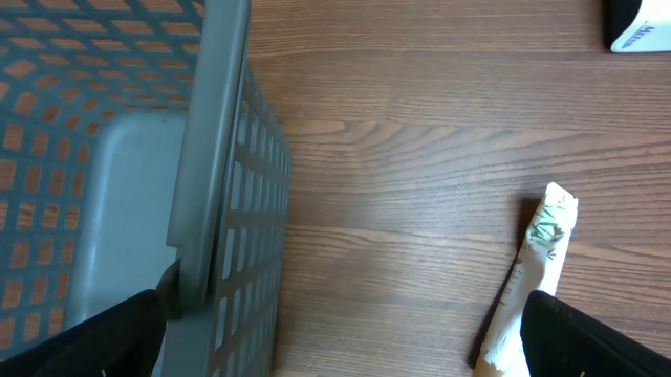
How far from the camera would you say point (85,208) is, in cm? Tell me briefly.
The estimated depth of point (85,208) from the camera is 37.2 cm.

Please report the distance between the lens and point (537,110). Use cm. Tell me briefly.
Looking through the camera, point (537,110) is about 37.3 cm away.

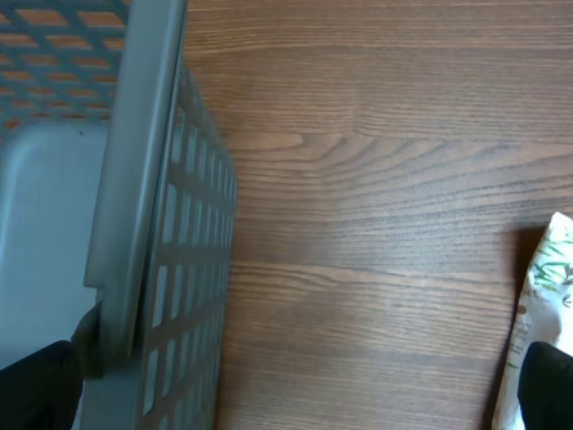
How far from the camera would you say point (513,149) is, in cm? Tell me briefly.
The estimated depth of point (513,149) from the camera is 37.2 cm.

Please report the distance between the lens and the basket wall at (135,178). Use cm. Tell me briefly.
Looking through the camera, the basket wall at (135,178) is about 11.2 cm away.

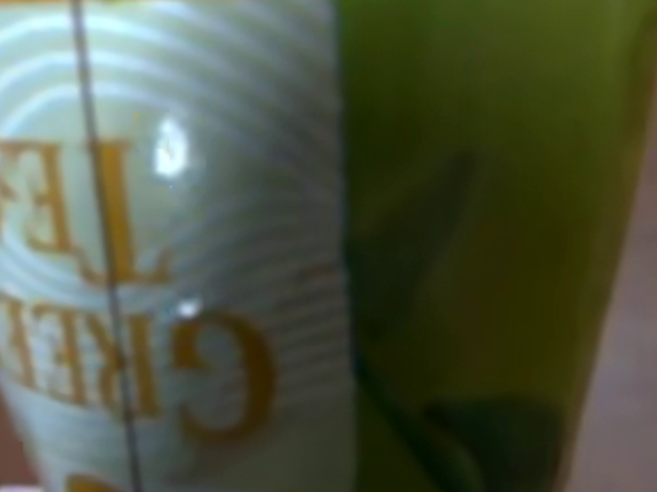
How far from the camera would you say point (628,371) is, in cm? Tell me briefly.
The estimated depth of point (628,371) from the camera is 43.6 cm.

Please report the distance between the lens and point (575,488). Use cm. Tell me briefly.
Looking through the camera, point (575,488) is about 42.7 cm away.

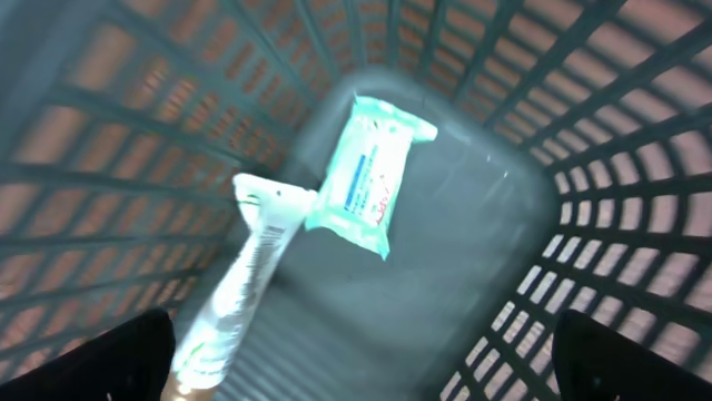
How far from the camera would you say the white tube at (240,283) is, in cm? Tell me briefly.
The estimated depth of the white tube at (240,283) from the camera is 28.8 cm.

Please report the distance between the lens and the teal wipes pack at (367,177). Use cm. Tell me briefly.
Looking through the camera, the teal wipes pack at (367,177) is about 30.3 cm away.

